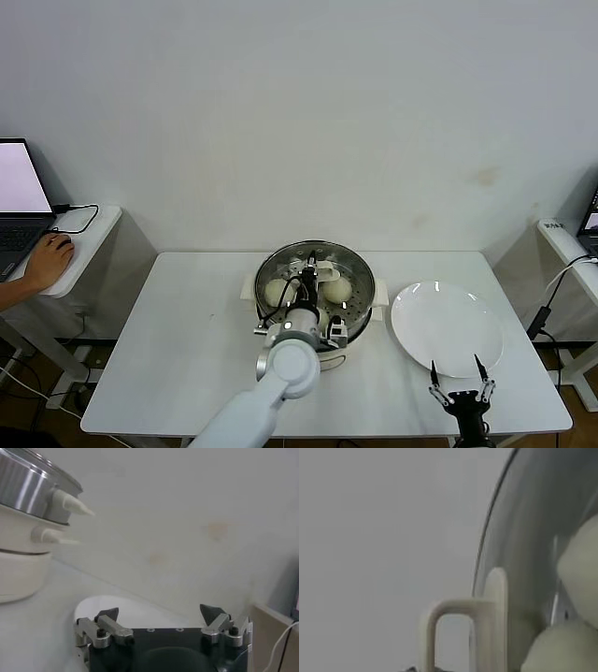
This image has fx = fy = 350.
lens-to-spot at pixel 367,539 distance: 18 inches
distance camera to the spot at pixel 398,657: 18 inches
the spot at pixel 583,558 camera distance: 8 inches
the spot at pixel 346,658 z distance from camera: 18 inches
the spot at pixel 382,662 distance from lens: 18 inches
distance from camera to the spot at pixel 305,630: 18 inches
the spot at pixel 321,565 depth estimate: 18 inches
